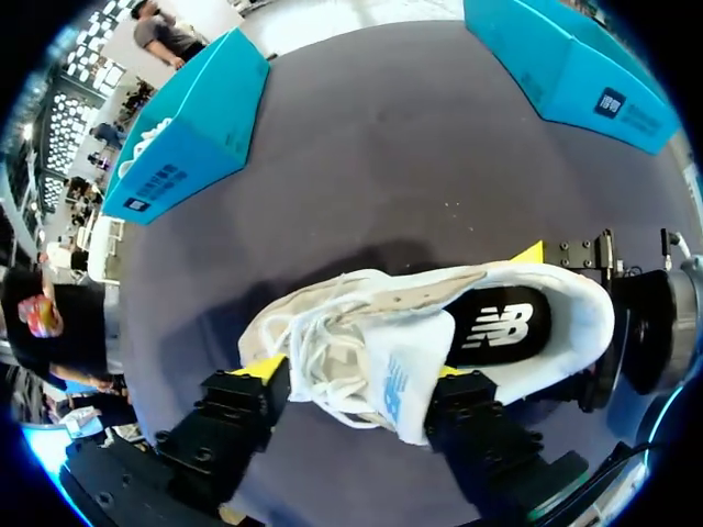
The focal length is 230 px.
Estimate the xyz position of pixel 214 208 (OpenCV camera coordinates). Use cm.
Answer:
(-20.3, -9.2, 30.0)

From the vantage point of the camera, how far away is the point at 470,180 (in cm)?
19.6

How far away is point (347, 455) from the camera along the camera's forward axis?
7.75 inches

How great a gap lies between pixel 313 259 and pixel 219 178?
0.724 feet

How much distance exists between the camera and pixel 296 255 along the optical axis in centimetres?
24.3

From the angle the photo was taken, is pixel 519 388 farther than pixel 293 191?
No

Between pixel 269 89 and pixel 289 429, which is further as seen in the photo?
pixel 269 89

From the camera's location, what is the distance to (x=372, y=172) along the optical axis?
0.228 metres

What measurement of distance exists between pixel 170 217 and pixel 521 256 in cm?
52.8

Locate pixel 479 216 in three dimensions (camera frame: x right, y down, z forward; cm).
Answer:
(12.2, -4.9, 19.1)

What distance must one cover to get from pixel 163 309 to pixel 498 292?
0.491m

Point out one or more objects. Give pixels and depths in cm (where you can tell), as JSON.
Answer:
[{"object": "black insole", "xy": [500, 323], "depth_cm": 14.3}, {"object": "tongue", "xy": [401, 374]}]

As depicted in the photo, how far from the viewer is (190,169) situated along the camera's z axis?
259 mm

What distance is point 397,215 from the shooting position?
0.215 metres

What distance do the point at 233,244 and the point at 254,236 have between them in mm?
38

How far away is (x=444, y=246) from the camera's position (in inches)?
7.82

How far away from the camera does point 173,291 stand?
31.5cm
